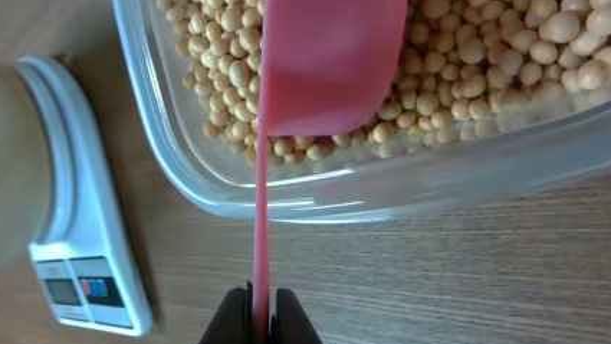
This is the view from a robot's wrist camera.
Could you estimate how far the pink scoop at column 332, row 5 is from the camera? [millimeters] 109
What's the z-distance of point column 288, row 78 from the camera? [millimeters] 112
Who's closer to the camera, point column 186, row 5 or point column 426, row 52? point column 426, row 52
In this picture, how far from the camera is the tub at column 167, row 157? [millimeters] 153
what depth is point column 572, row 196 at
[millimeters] 151
